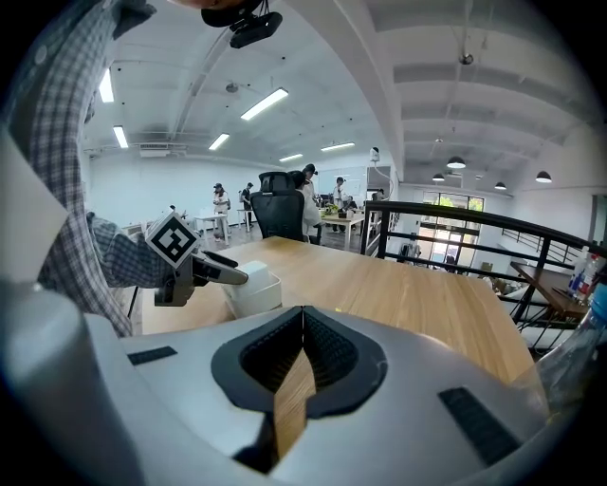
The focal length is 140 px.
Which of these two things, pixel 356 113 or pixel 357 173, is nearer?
pixel 356 113

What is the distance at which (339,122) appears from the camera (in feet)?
12.807

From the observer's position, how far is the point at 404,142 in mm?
3998

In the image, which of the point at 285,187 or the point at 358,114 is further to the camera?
the point at 358,114

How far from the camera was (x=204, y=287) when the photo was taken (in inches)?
15.53

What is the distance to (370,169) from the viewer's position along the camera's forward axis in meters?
4.832

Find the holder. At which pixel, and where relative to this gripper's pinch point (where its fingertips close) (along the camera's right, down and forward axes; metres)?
(259, 299), offset (-0.093, 0.080, 0.192)

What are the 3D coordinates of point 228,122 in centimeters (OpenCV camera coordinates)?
(-240.8, -369.0, 346.9)

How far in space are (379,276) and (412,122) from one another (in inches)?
203.57

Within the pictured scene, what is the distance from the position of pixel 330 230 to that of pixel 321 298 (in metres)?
4.622

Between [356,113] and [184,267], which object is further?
[356,113]

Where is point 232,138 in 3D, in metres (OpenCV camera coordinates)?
(-2.778, -3.949, 4.550)

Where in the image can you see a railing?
(446,232)

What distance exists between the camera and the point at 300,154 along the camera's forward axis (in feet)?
17.614

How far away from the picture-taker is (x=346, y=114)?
3.393 metres

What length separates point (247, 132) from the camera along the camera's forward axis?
13.992ft

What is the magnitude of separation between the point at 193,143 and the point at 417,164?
8873mm

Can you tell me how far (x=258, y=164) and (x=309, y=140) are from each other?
8.057 feet

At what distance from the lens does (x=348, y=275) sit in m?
0.482
